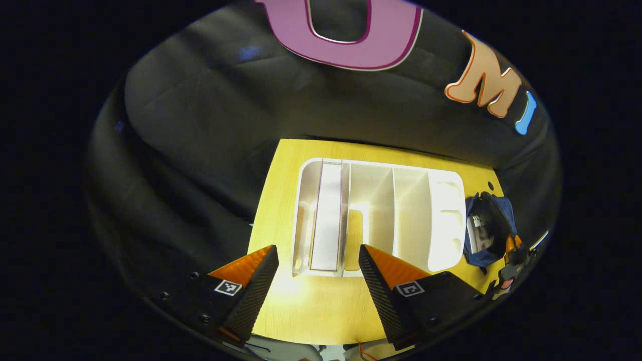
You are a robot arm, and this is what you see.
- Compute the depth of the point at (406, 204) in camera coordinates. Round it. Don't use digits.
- fourteen inches
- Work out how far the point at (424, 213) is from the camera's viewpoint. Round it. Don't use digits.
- eleven inches
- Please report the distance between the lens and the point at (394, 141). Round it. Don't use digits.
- seventeen inches
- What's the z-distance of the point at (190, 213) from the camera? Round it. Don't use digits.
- sixteen inches
